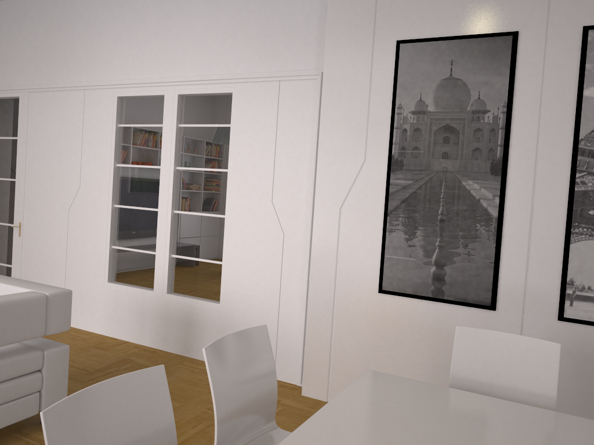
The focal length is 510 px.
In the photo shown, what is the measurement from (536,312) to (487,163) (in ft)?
3.22

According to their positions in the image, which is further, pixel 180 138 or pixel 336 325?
pixel 180 138

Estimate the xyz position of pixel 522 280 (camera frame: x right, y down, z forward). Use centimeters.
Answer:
(142, 43, 323)

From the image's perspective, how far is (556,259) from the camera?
3148 millimetres

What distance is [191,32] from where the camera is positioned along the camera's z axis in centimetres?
462

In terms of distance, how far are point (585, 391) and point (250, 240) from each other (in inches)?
103

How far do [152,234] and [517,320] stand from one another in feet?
10.7

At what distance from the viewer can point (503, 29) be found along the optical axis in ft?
10.8

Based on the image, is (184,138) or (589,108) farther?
(184,138)

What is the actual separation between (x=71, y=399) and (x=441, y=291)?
8.36 ft

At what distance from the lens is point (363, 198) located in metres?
3.71

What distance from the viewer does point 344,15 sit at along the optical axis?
378 cm

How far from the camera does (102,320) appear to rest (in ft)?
16.9

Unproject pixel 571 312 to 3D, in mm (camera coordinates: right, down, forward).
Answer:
(1653, 604, 3096)

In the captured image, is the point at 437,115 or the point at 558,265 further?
the point at 437,115

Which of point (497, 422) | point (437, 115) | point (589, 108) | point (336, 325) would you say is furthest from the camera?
point (336, 325)

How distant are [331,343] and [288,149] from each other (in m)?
1.56

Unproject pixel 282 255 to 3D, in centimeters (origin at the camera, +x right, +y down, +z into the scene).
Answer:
(-12, 36, 421)

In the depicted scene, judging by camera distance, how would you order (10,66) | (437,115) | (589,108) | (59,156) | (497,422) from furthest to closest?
(10,66) → (59,156) → (437,115) → (589,108) → (497,422)

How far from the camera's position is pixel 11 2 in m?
5.76

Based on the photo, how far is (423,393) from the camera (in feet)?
7.29

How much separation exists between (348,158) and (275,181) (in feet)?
2.43

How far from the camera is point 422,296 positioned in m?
3.51
